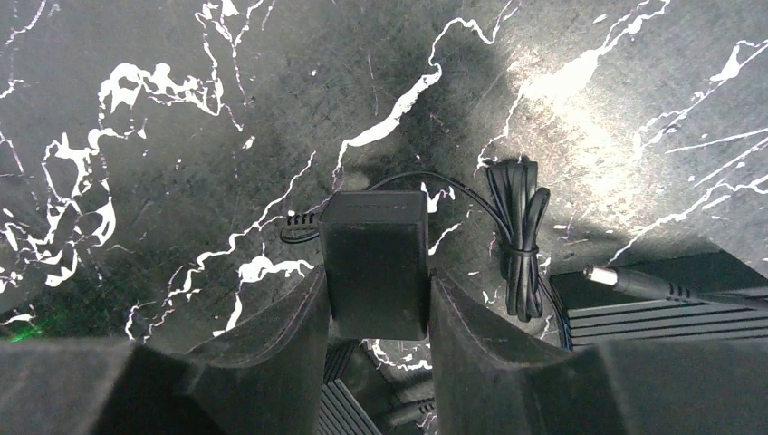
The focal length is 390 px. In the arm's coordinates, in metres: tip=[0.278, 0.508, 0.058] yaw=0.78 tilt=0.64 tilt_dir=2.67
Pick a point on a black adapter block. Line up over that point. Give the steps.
Black adapter block: pixel (373, 237)
Spot straight below the gripper: (364, 268)
Offset right in the image ≈ 0.008 m
Offset up in the image ≈ 0.020 m
Image right, in the arm's axes = (cos(yaw), sin(yaw)) = (cos(0.78), sin(0.78)) = (0.711, 0.703)
Image up, in the arm's axes = (-sin(yaw), cos(yaw)) = (-0.703, 0.711)
Move = offset right · image right + offset up · image up = 0.008 · (0.711, 0.703) + 0.020 · (-0.703, 0.711) = (-0.008, 0.020) m
New position = tip + move = (0.278, 0.508) + (-0.008, 0.020) = (0.270, 0.528) m
Length of the move = √((-0.008)² + 0.020²) = 0.022 m
Already lined up (within 0.02 m)? 0.022 ≥ 0.02, so no
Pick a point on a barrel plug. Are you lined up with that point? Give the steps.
Barrel plug: pixel (626, 280)
Spot straight below the gripper: (364, 268)
Offset right in the image ≈ 0.090 m
Offset up in the image ≈ 0.003 m
Image right, in the arm's axes = (cos(yaw), sin(yaw)) = (cos(0.78), sin(0.78)) = (0.711, 0.703)
Image up, in the arm's axes = (-sin(yaw), cos(yaw)) = (-0.703, 0.711)
Move = offset right · image right + offset up · image up = 0.090 · (0.711, 0.703) + 0.003 · (-0.703, 0.711) = (0.062, 0.065) m
New position = tip + move = (0.278, 0.508) + (0.062, 0.065) = (0.340, 0.573) m
Length of the move = √(0.062² + 0.065²) = 0.090 m
Lined up (within 0.02 m)? 0.090 ≥ 0.02, so no
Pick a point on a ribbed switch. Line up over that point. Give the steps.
Ribbed switch: pixel (671, 313)
Spot straight below the gripper: (364, 268)
Offset right in the image ≈ 0.110 m
Offset up in the image ≈ -0.011 m
Image right, in the arm's axes = (cos(yaw), sin(yaw)) = (cos(0.78), sin(0.78)) = (0.711, 0.703)
Image up, in the arm's axes = (-sin(yaw), cos(yaw)) = (-0.703, 0.711)
Move = offset right · image right + offset up · image up = 0.110 · (0.711, 0.703) + (-0.011) · (-0.703, 0.711) = (0.086, 0.070) m
New position = tip + move = (0.278, 0.508) + (0.086, 0.070) = (0.364, 0.578) m
Length of the move = √(0.086² + 0.070²) = 0.111 m
Already lined up (within 0.02 m)? 0.111 ≥ 0.02, so no
